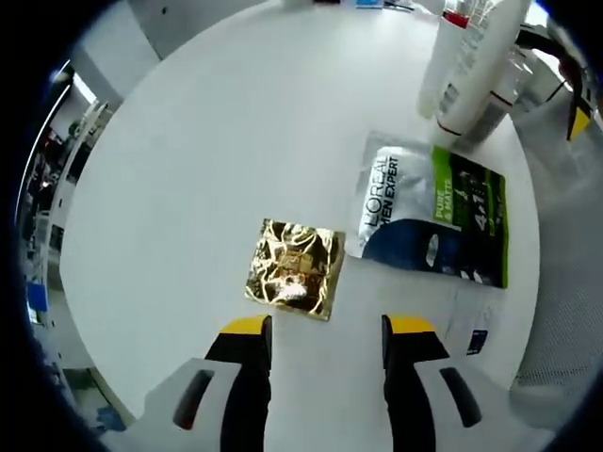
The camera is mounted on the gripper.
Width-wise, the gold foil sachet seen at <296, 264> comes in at 6.4 cm.
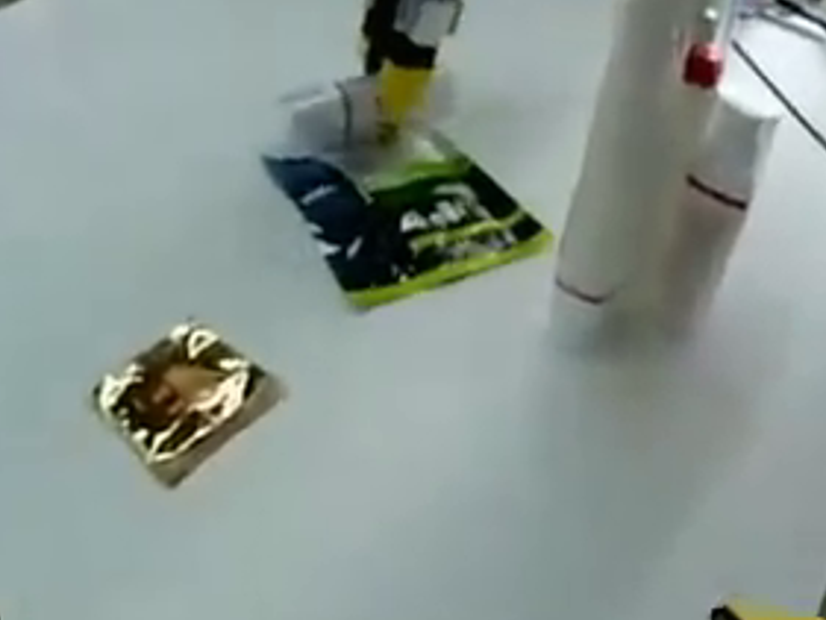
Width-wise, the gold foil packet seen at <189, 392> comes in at 6.2 cm.
